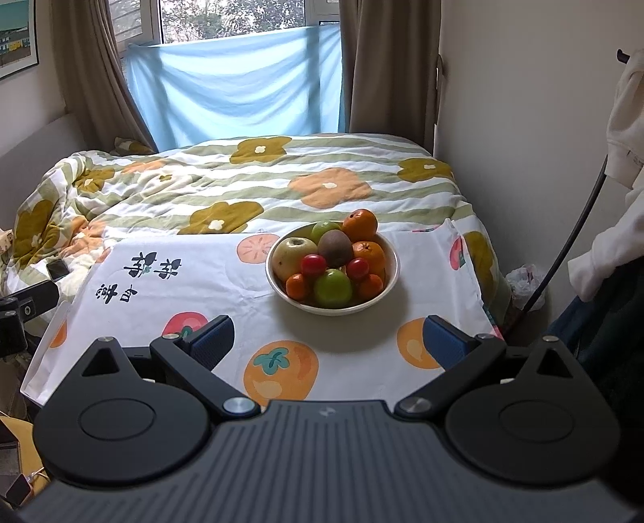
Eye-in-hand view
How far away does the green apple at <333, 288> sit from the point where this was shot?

Roughly 0.385 m

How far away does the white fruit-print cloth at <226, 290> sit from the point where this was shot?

Roughly 0.448 m

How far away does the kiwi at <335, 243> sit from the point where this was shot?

Roughly 0.422 m

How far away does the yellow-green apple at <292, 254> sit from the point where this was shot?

Roughly 0.417 m

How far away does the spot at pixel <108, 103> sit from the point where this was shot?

Roughly 1.311 m

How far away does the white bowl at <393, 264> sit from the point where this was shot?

Roughly 0.448 m

